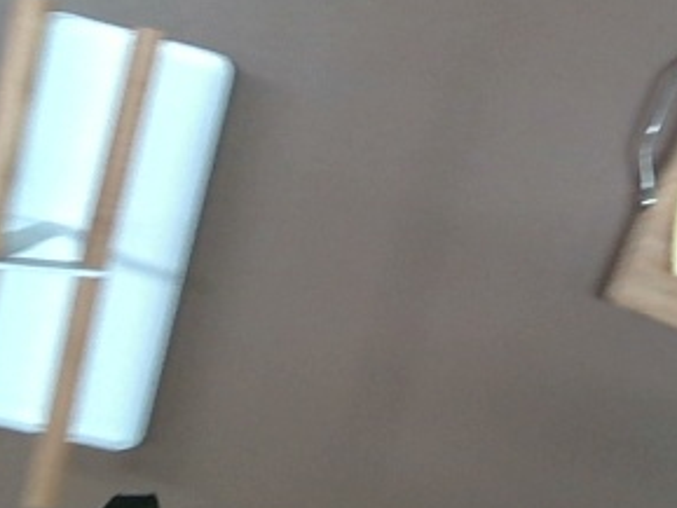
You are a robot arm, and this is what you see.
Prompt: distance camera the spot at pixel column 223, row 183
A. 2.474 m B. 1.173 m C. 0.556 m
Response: C.

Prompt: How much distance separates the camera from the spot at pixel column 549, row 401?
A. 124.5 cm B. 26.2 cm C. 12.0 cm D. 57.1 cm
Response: D.

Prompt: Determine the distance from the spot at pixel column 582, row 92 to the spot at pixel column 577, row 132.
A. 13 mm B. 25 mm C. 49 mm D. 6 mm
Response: B.

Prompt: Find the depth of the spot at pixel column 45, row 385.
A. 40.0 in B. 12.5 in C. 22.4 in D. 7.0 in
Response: C.

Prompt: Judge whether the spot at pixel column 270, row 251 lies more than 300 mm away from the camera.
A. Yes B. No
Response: A.

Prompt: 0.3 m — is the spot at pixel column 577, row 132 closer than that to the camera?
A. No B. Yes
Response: A.

